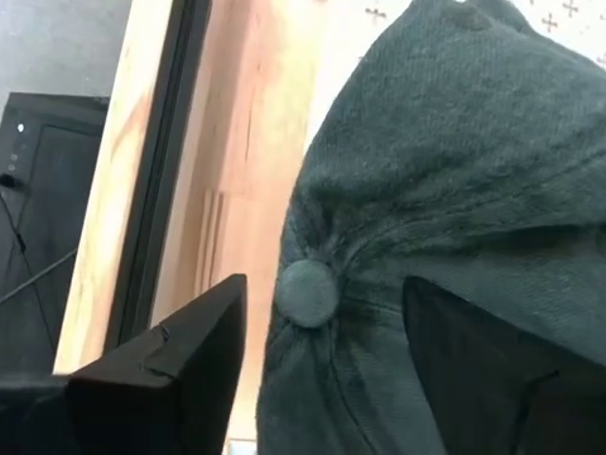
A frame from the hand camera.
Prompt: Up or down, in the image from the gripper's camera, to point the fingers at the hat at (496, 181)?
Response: Should be up.

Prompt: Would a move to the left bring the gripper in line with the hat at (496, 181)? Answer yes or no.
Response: No.

